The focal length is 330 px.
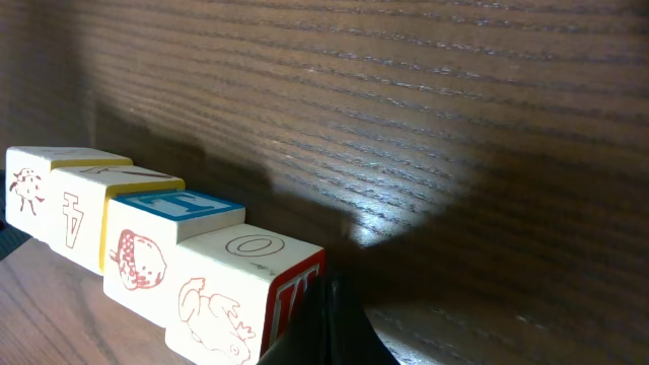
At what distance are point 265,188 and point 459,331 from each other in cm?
7.0

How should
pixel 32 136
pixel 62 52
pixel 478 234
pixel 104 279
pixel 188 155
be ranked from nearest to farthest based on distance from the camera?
pixel 478 234 → pixel 104 279 → pixel 188 155 → pixel 62 52 → pixel 32 136

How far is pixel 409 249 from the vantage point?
3.46 inches

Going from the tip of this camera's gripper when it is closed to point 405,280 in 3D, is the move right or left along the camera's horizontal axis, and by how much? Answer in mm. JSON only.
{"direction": "right", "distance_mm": 23}

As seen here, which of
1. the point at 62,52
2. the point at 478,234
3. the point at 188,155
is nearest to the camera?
the point at 478,234

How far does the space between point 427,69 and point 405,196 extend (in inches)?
1.28

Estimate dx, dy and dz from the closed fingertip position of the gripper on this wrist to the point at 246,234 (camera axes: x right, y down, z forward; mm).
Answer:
(-23, -18, 7)

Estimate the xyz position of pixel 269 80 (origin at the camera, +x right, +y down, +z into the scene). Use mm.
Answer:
(-16, -32, 103)

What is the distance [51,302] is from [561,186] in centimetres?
25.2

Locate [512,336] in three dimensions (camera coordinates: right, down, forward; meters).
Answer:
(0.046, 0.037, 0.078)

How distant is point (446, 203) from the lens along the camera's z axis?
82mm

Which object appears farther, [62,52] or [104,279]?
[62,52]

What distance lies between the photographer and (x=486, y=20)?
0.243 feet

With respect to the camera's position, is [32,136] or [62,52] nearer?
[62,52]

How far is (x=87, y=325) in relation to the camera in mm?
173

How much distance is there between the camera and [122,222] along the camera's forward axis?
9.6 centimetres

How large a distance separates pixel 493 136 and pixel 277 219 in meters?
0.07

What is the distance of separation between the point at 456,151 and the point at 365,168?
0.94 inches

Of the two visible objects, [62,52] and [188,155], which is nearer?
[188,155]

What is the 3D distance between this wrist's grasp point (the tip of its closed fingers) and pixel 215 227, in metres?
0.04

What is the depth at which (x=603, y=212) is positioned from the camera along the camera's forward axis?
0.222 feet

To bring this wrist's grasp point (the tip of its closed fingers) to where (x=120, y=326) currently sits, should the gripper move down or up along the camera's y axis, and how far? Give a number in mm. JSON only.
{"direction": "down", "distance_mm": 36}

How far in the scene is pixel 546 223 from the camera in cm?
7.3

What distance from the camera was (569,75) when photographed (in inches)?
2.68

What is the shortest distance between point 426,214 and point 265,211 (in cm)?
5.2

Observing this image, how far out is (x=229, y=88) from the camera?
0.11 meters

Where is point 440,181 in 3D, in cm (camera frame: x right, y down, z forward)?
(3.0, 0.0, 8.2)
